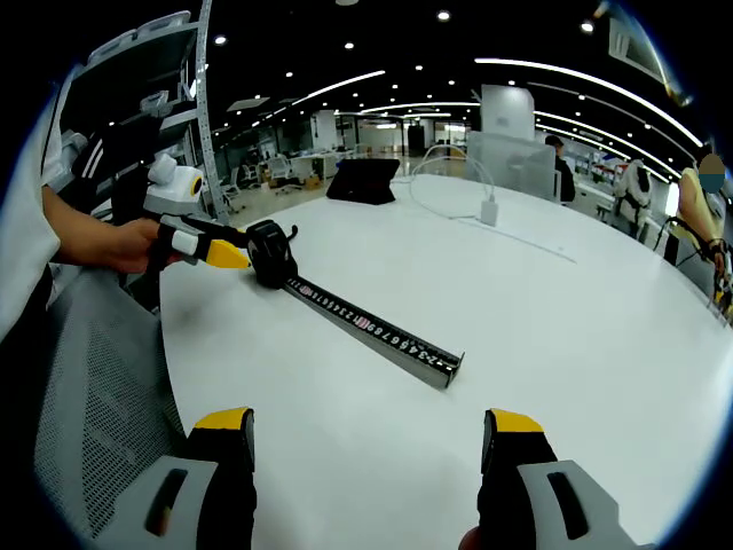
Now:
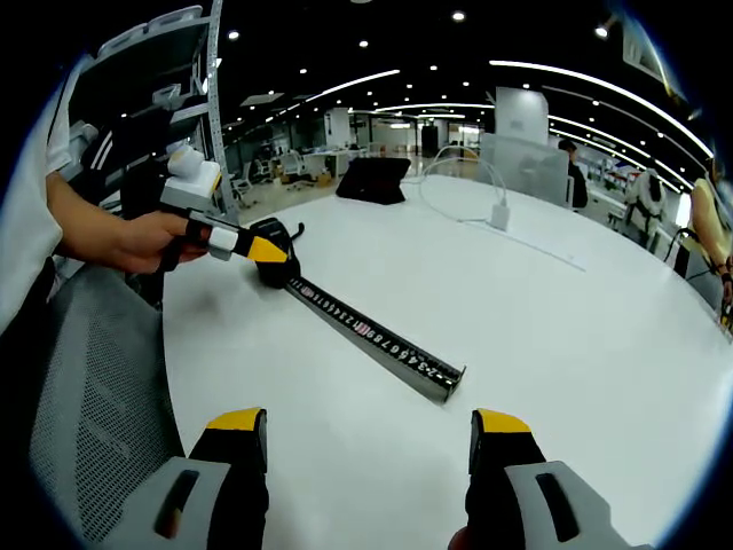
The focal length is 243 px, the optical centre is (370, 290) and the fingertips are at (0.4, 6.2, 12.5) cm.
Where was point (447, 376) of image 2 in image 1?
[447, 363]
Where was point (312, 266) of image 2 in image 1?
[309, 266]
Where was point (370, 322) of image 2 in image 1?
[369, 316]
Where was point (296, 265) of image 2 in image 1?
[293, 265]
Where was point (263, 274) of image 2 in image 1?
[261, 275]
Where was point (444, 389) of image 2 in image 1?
[445, 374]
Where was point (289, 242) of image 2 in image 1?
[286, 243]
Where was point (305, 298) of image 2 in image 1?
[304, 297]
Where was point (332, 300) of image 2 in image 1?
[331, 297]
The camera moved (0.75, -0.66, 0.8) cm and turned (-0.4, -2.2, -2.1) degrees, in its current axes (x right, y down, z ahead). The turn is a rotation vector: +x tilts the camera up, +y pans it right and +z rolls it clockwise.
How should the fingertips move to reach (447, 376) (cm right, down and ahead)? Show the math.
In image 1: (447, 363)
Lens distortion: too large to triangulate
Depth ≈ 17.3 cm
Right of the camera ≈ 5.9 cm
Down from the camera ≈ 6.7 cm
Offset = (right, down, depth) - fingertips = (5.9, 6.7, 17.3) - (0.4, 6.2, 12.5) = (5.5, 0.5, 4.8) cm
Between the fingers? no
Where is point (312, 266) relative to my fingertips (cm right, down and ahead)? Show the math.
In image 1: (309, 266)
Lens distortion: small
Without the rotation = (309, 266) rotated by (0.4, 2.2, 2.1) degrees = (320, 262)
Disparity in x = 320 - 312 = 8 px, too small to triangulate
Depth ≈ 35.5 cm
Right of the camera ≈ -8.8 cm
Down from the camera ≈ -3.7 cm
Offset = (right, down, depth) - fingertips = (-8.8, -3.7, 35.5) - (0.4, 6.2, 12.5) = (-9.2, -9.9, 23.0) cm
Between the fingers? no
